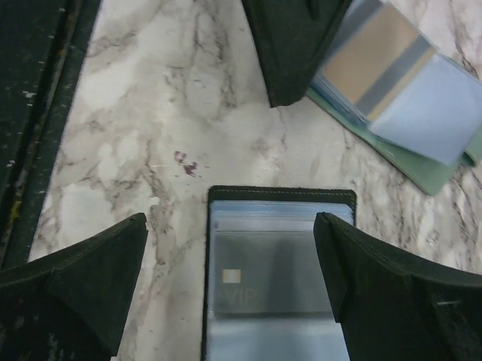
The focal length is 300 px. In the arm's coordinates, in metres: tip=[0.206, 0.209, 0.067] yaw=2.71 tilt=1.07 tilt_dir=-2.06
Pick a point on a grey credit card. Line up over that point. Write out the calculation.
Grey credit card: pixel (266, 271)
Spot straight below the gripper: (228, 226)
Error right in the image: about 0.025 m
Error up in the image: about -0.028 m
Image right, in the arm's axes = (cos(yaw), sin(yaw)) = (cos(2.71), sin(2.71)) = (-0.908, 0.418)
Image up, in the arm's axes = (-sin(yaw), cos(yaw)) = (-0.418, -0.908)
Move = error right * image right + error up * image up = 0.025 * (-0.908, 0.418) + (-0.028) * (-0.418, -0.908) = (-0.011, 0.036) m
New position = tip + move = (0.206, 0.209) + (-0.011, 0.036) = (0.195, 0.245) m
Distance to move = sqrt((-0.011)^2 + 0.036^2) = 0.038 m
Lined up already (within 0.02 m)? 0.038 >= 0.02, so no
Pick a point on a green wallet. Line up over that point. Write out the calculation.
Green wallet: pixel (425, 172)
Spot straight below the gripper: (228, 226)
Error right in the image: about 0.146 m
Error up in the image: about 0.039 m
Image right, in the arm's axes = (cos(yaw), sin(yaw)) = (cos(2.71), sin(2.71)) = (-0.908, 0.418)
Image up, in the arm's axes = (-sin(yaw), cos(yaw)) = (-0.418, -0.908)
Move = error right * image right + error up * image up = 0.146 * (-0.908, 0.418) + 0.039 * (-0.418, -0.908) = (-0.149, 0.026) m
New position = tip + move = (0.206, 0.209) + (-0.149, 0.026) = (0.057, 0.235) m
Distance to move = sqrt((-0.149)^2 + 0.026^2) = 0.151 m
Lined up already (within 0.02 m)? 0.151 >= 0.02, so no
